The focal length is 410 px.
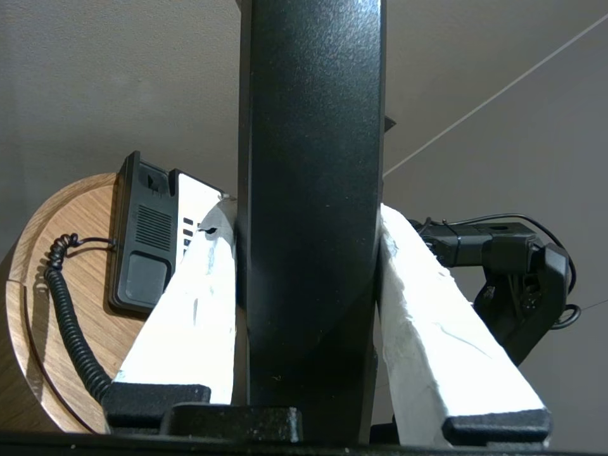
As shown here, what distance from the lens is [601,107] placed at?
2.908 ft

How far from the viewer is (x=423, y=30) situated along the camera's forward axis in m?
0.696

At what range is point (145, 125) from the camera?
604mm

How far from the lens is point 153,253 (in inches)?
19.11

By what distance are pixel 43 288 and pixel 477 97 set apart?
959 mm

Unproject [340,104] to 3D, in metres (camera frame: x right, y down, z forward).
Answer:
(0.008, -0.028, 0.093)

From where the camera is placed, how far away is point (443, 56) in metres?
0.780

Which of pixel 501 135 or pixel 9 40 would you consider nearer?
pixel 9 40

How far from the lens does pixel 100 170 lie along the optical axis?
64.8 cm

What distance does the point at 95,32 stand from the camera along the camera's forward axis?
44.1cm

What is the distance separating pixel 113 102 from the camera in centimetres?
53.7

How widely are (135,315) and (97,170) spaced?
302mm

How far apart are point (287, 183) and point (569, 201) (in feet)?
3.230

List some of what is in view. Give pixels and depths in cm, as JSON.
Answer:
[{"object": "phone handset", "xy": [309, 190], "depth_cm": 9.5}]

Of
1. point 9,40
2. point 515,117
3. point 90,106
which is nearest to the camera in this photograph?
point 9,40

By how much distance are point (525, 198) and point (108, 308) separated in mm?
886

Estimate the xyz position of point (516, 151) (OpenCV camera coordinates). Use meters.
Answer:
(0.476, -0.174, 0.975)

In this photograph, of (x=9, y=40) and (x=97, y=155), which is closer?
(x=9, y=40)
